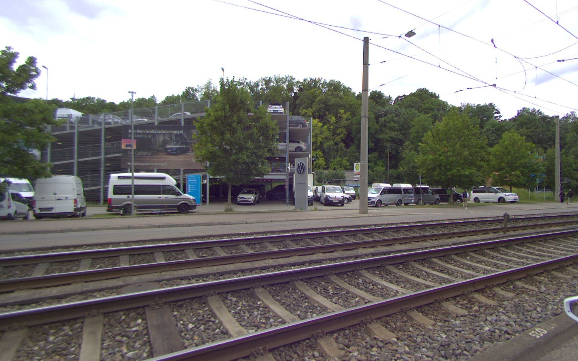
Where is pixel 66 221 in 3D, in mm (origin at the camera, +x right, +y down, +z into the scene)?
(-9152, 1527, 12091)

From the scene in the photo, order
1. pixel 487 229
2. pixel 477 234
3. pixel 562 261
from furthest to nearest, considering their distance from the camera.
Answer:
pixel 487 229
pixel 477 234
pixel 562 261

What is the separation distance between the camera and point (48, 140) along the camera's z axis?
15.1m

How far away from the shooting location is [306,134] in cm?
3933

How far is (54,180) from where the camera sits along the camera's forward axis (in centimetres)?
1616

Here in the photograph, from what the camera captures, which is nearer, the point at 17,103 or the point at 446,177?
the point at 17,103

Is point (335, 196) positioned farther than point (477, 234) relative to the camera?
Yes

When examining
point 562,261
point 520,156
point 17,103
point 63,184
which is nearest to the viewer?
point 562,261

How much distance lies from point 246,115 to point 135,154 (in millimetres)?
14992

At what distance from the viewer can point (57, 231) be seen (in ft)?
32.4

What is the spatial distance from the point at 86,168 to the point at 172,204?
62.9 feet

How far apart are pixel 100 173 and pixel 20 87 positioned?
21925mm

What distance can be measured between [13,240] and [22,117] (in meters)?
9.03

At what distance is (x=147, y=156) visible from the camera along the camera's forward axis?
28.1 m

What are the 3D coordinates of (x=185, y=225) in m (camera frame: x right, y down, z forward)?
(-3.99, 1.56, 11.23)

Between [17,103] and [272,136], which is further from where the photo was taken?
[272,136]

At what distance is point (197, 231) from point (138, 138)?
2280 centimetres

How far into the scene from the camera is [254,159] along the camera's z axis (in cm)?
1807

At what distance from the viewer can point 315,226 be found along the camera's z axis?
9.72m

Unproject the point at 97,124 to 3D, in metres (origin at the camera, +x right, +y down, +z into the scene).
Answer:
(-18.49, -5.30, 28.26)

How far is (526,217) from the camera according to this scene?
46.8 ft

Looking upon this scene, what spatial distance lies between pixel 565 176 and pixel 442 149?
34.0 meters

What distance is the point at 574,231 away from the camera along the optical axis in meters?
9.58
